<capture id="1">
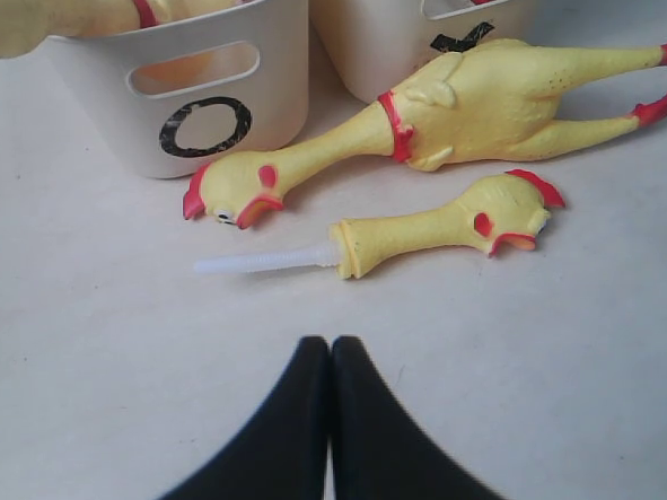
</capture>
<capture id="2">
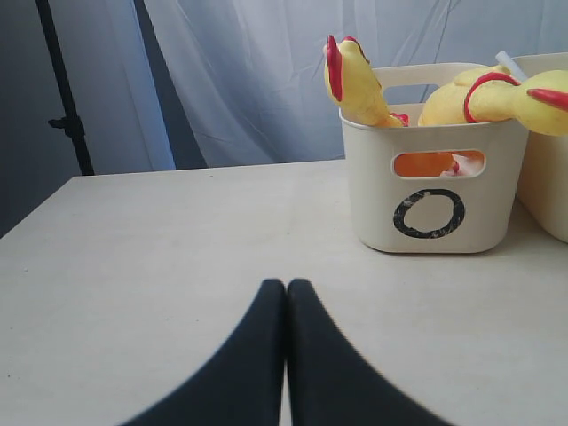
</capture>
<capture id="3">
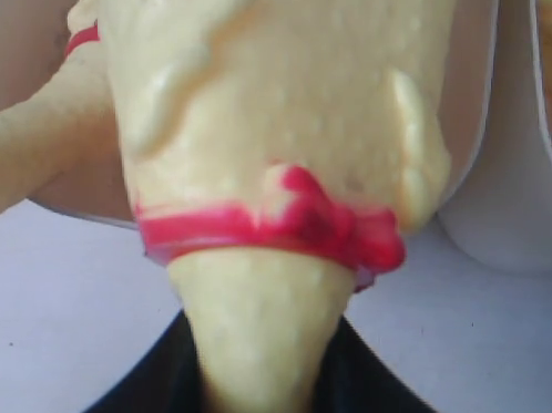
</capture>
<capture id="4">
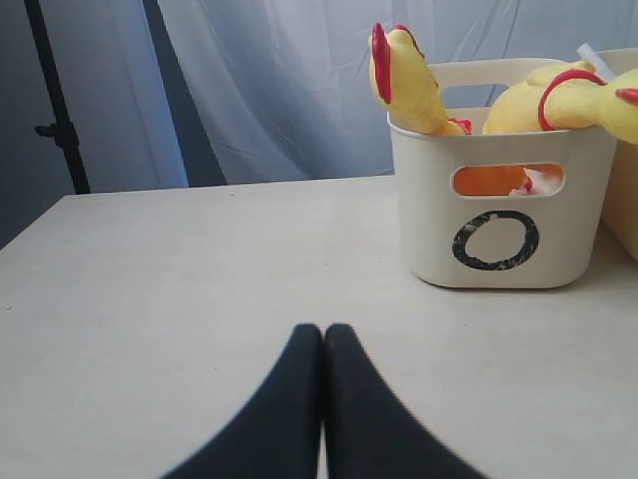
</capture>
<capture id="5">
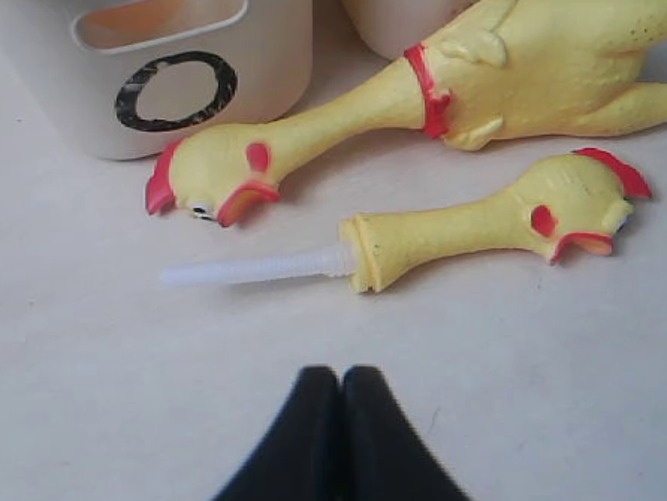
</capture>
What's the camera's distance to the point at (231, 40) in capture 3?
86 mm
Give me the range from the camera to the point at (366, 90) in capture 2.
329 mm
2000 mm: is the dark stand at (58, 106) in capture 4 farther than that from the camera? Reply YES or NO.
NO
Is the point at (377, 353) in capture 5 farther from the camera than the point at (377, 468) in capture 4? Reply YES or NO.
YES
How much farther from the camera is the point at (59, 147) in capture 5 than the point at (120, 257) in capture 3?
126 mm
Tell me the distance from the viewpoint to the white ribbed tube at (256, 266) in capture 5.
368 mm
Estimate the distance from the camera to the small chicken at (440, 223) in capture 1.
367 mm
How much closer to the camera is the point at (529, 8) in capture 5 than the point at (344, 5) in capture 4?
364 mm
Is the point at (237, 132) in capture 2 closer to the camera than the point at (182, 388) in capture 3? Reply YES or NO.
NO
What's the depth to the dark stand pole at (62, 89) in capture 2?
778 mm
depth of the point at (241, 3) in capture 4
780 mm
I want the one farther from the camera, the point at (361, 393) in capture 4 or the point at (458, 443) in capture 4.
The point at (458, 443) in capture 4
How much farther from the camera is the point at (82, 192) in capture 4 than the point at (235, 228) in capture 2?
296 mm
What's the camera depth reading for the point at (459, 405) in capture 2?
299 mm
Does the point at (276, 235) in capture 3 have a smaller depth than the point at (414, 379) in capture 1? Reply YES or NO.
YES
